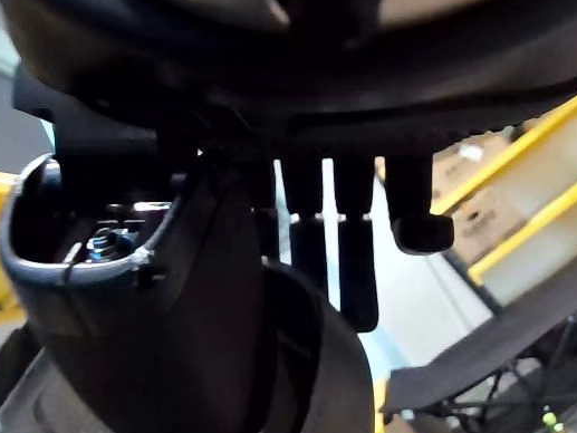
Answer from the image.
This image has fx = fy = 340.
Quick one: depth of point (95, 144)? ~6.4 centimeters
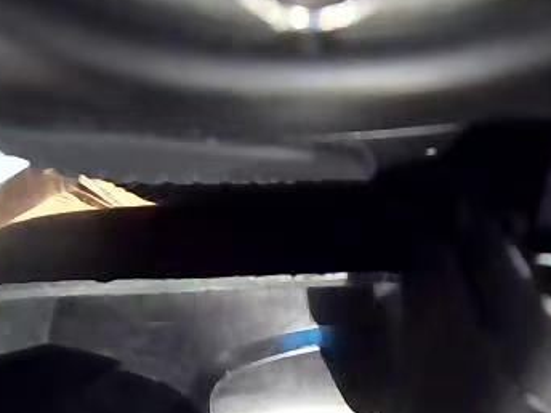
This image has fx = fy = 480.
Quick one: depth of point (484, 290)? ~6.0 centimeters
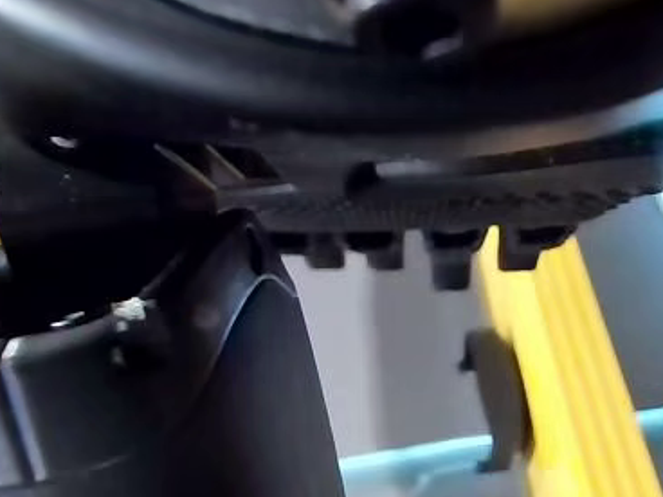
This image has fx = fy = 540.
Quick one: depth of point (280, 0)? ~6.4 centimeters
